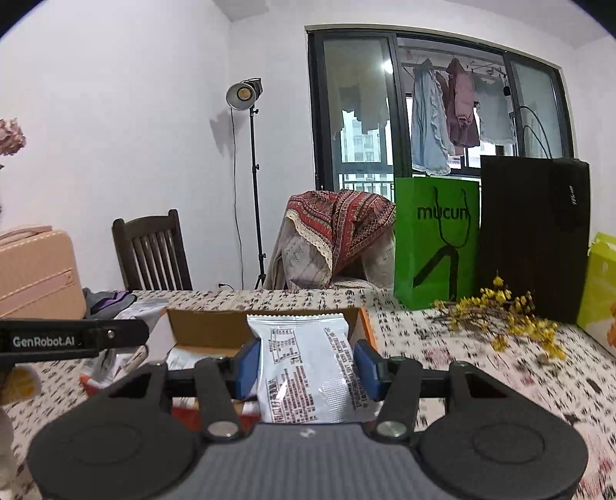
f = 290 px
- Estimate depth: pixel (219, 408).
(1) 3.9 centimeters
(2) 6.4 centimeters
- (2) 6.4 centimeters
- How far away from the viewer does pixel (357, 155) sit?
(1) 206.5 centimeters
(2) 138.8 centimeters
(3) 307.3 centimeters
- (1) 206.5 centimeters
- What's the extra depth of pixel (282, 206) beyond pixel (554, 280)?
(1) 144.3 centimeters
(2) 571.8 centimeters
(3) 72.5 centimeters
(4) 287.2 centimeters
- (1) 144.3 centimeters
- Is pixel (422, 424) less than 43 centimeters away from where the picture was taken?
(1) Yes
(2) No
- (1) Yes
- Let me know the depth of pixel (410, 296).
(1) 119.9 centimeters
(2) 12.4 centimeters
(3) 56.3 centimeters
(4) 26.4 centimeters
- (3) 56.3 centimeters
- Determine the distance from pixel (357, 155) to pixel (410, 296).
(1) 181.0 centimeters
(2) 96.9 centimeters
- (1) 181.0 centimeters
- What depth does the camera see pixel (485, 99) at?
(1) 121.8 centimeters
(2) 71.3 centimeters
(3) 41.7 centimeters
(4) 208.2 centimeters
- (4) 208.2 centimeters
